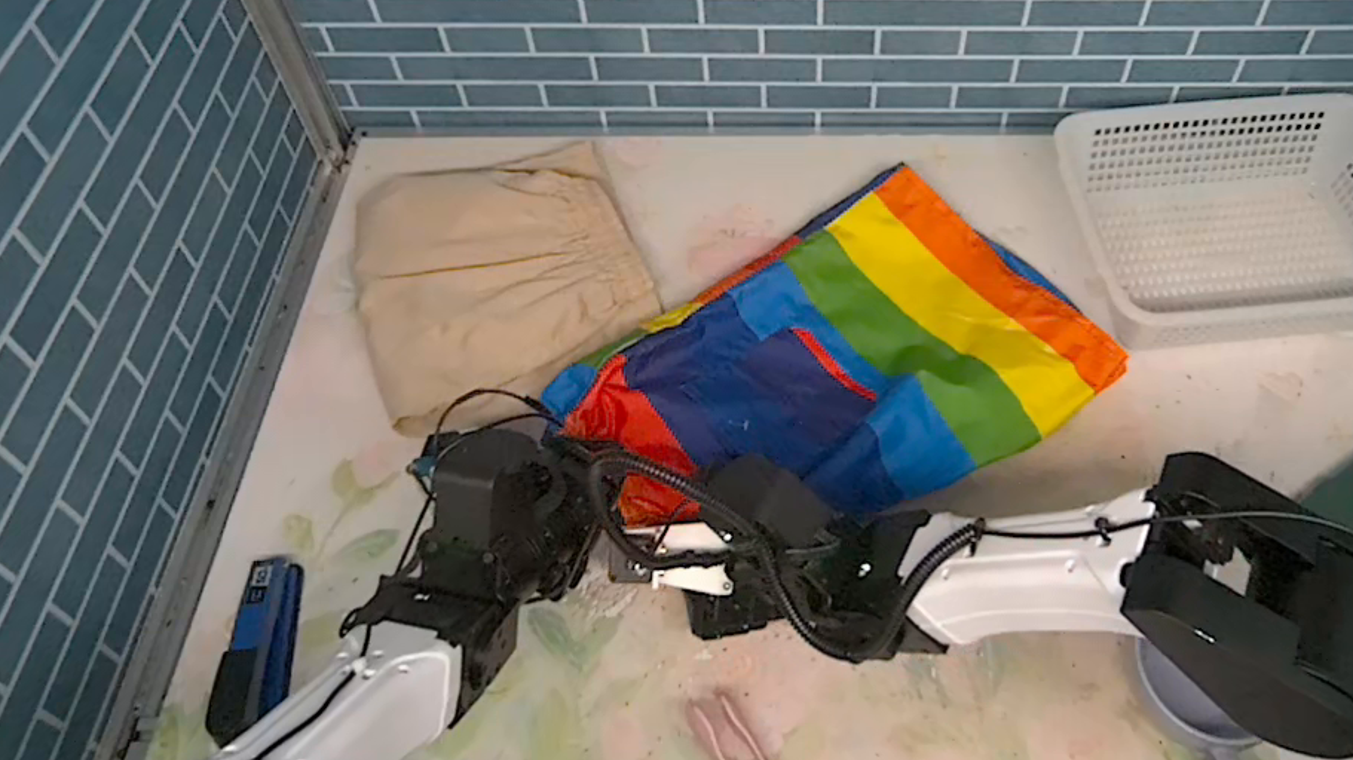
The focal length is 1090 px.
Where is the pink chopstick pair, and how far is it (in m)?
(749, 744), 0.798 m
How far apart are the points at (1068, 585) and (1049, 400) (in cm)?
45.2
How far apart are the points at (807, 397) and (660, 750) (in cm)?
31.6
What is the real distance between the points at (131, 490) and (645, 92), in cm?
62.5
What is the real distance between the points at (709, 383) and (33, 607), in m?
0.528
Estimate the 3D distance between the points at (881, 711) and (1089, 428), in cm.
31.7
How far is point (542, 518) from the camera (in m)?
0.780
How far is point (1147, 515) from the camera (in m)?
0.539
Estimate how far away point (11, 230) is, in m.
0.770
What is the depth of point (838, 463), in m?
0.921
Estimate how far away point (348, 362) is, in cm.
105.4
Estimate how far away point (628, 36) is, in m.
1.178
